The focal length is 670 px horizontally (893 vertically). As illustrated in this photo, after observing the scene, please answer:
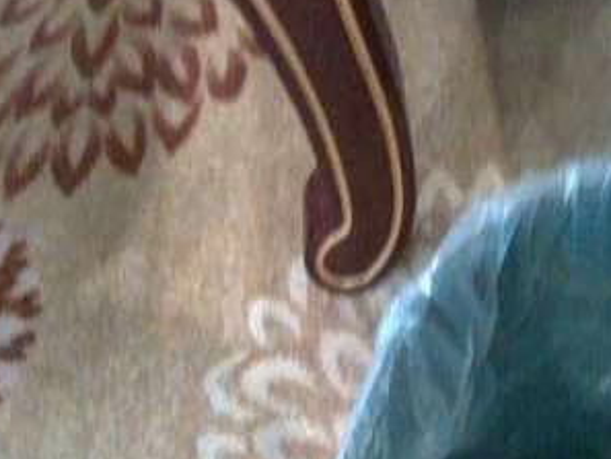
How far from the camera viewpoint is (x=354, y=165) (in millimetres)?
529

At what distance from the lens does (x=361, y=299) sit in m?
0.56

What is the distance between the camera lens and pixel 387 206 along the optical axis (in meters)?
0.54

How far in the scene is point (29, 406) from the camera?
647 millimetres

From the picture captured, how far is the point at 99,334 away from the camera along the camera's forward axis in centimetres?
66.0

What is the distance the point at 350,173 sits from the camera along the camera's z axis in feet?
1.75

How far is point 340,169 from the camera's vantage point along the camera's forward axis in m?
0.54
